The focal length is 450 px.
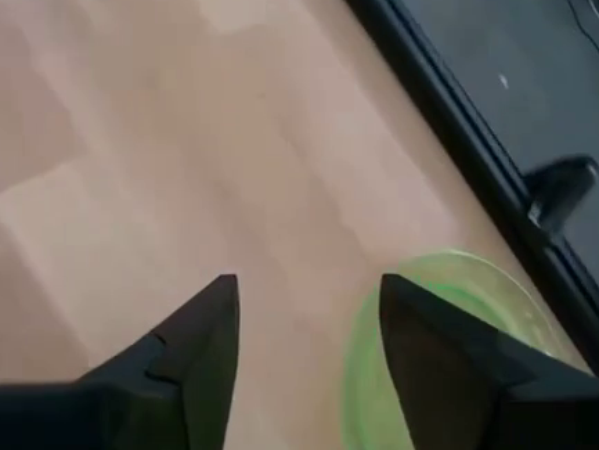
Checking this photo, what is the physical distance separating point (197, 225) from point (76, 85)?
0.265 ft

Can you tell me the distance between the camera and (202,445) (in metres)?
0.068

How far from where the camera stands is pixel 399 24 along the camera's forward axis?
0.290 metres

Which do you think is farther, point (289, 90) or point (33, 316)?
point (289, 90)

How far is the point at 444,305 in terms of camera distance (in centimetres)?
8.9

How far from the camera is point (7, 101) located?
6.89 inches

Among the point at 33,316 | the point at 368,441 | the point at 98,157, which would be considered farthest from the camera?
the point at 368,441

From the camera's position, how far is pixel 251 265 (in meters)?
0.207

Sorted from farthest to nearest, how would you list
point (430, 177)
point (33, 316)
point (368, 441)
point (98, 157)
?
1. point (430, 177)
2. point (368, 441)
3. point (98, 157)
4. point (33, 316)

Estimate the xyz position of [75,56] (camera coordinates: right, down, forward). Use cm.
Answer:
(-10.0, -7.5, 19.3)

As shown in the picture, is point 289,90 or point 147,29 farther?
point 289,90

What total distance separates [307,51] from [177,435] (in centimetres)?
23.6

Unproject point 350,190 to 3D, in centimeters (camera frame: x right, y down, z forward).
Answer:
(2.7, -1.8, 24.4)

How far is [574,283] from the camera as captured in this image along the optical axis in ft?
0.975

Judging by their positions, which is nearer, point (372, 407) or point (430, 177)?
point (372, 407)

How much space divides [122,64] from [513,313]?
255 mm

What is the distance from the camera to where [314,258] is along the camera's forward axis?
22.3 cm

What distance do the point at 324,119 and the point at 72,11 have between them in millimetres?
134

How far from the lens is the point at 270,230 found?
8.50 inches

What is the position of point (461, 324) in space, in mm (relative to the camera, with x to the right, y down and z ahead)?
(28, 17, 80)

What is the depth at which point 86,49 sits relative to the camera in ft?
0.642

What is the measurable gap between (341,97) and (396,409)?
0.167 meters

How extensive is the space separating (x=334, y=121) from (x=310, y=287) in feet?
0.309
